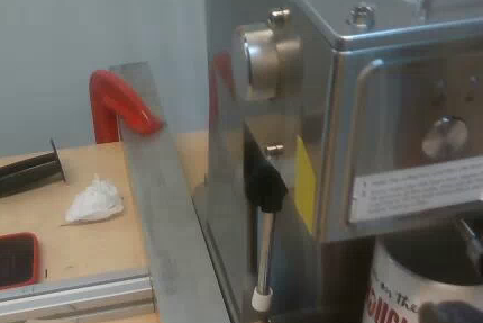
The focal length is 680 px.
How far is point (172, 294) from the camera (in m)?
0.53
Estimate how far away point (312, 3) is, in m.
0.28
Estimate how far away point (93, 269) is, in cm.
62.0
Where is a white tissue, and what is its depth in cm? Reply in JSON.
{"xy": [98, 203], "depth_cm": 66.9}
